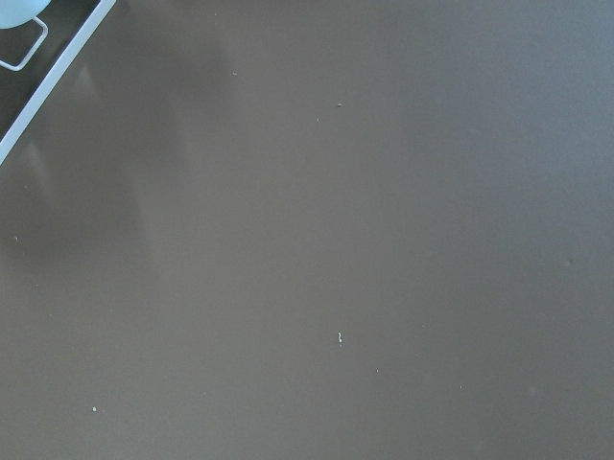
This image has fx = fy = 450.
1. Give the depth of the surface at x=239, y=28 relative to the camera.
The surface at x=239, y=28 sits about 377mm away.
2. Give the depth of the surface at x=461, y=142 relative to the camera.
The surface at x=461, y=142 sits about 379mm away.
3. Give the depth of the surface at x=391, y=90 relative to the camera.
The surface at x=391, y=90 sits about 378mm away.
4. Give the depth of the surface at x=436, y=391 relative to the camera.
The surface at x=436, y=391 sits about 373mm away.
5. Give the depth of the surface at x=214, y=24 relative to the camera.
The surface at x=214, y=24 sits about 376mm away.
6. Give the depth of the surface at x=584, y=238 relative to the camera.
The surface at x=584, y=238 sits about 379mm away.
